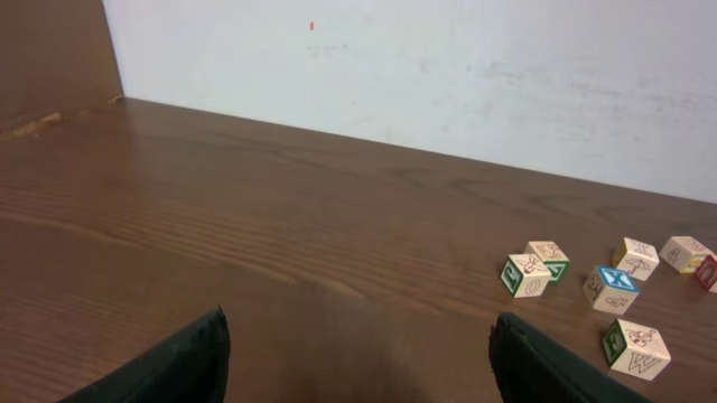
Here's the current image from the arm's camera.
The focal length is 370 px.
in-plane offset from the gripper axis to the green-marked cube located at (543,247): 18 centimeters right, 13 centimeters down
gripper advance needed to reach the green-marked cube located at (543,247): 24 centimeters
